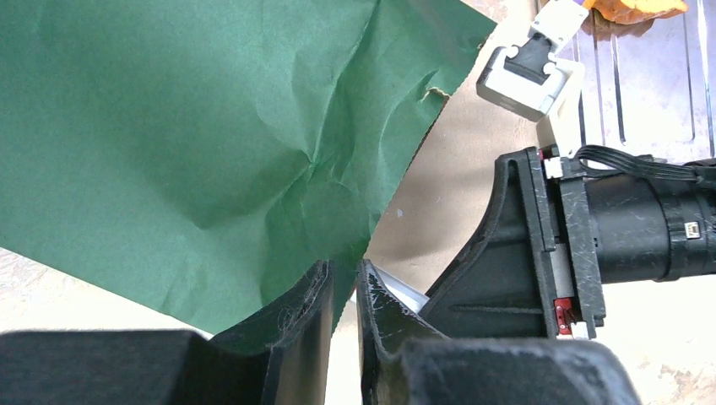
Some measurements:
the spot at pixel (x=239, y=337) depth (from camera): 0.071 m
direct distance the spot at pixel (x=294, y=278)–the spot at pixel (x=579, y=17): 0.186 m
the spot at pixel (x=507, y=281) depth value: 0.185 m
farther from lens, the spot at pixel (x=463, y=241) or the spot at pixel (x=579, y=17): the spot at pixel (x=463, y=241)
the spot at pixel (x=284, y=73) depth estimate: 0.169 m
the spot at pixel (x=294, y=278) camera range: 0.185 m
depth to the spot at pixel (x=641, y=228): 0.168 m
